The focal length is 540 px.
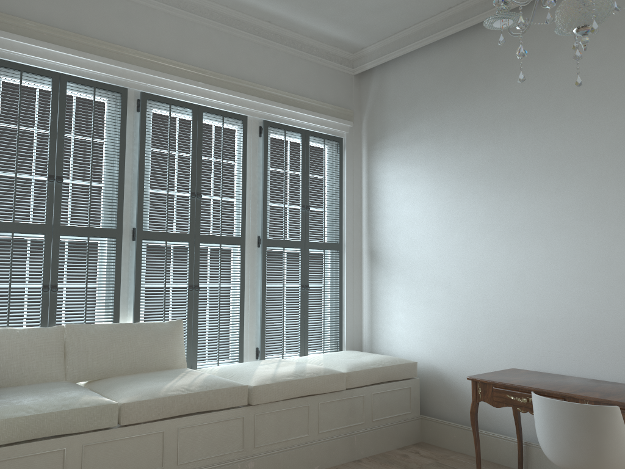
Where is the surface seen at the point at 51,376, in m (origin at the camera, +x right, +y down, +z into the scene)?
(-1.51, 0.82, 3.13)

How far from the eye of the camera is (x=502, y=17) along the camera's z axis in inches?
69.3

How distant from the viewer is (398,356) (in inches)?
180

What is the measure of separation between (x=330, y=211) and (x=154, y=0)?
219cm

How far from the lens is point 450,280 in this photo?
421cm

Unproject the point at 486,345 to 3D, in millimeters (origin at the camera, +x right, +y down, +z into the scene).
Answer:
(1262, 810, 3935)

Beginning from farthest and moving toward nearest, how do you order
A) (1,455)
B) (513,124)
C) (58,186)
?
(513,124) → (58,186) → (1,455)

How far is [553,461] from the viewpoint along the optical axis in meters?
2.52

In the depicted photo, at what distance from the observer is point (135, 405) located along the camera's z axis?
111 inches

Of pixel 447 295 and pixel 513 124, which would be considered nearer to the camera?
pixel 513 124

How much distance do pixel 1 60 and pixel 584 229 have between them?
371 centimetres

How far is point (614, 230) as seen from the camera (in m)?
3.30

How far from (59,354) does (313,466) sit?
174 cm

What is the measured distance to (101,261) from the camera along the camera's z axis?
351 cm

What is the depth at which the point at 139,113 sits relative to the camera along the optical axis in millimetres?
3782

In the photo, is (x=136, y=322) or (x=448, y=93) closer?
(x=136, y=322)

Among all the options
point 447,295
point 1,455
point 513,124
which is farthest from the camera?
point 447,295

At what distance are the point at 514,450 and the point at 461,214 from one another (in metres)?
1.70

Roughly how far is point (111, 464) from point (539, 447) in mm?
2597

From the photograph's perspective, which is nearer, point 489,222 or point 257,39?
point 489,222

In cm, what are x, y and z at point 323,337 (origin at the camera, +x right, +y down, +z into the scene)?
(10, 88, 464)

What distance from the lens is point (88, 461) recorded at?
2.67 m

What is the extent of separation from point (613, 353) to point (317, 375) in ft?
5.99
